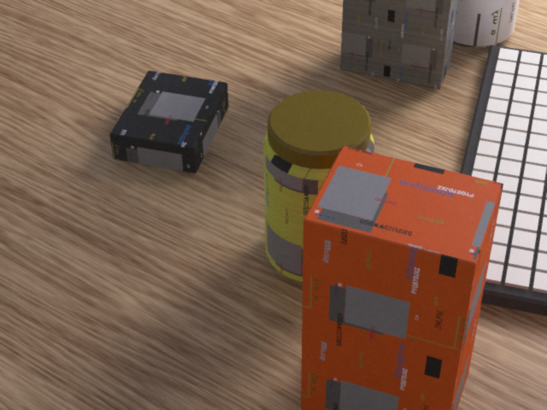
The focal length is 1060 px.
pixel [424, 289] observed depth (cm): 56
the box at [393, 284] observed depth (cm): 56
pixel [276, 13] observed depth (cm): 101
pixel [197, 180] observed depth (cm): 83
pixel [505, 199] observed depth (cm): 79
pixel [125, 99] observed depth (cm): 91
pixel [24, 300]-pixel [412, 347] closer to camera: pixel [412, 347]
